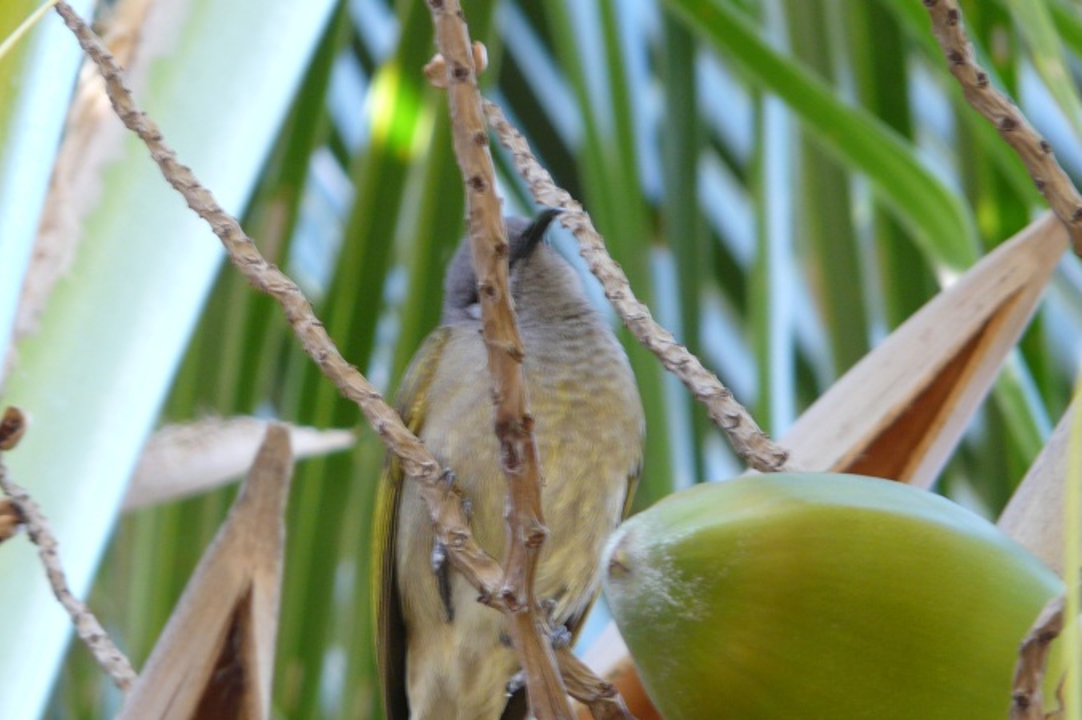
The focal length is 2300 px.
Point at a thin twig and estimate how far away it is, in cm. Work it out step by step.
Position in the image: (639, 311)
Edge pixels: (485, 106), (770, 471)
Size in the image = √((770 − 485)² + (471 − 106)²) = 463 px
Real size ≈ 9.0 cm
Depth = focal length × real size ÷ size in the image = 2300 × 9.0 ÷ 463 = 44.7 cm
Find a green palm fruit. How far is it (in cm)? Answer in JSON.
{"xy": [829, 644], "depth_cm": 35.2}
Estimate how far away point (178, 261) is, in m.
0.507
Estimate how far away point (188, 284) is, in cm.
50.7
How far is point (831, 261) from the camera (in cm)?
60.4
